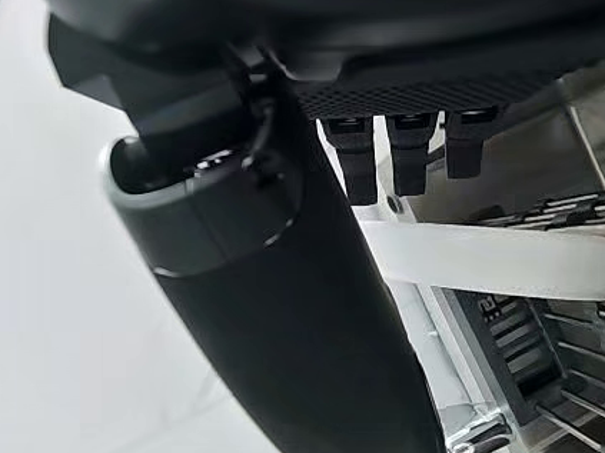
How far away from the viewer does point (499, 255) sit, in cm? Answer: 18
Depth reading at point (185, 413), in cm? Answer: 52
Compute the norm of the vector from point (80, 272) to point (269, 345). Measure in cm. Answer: 51
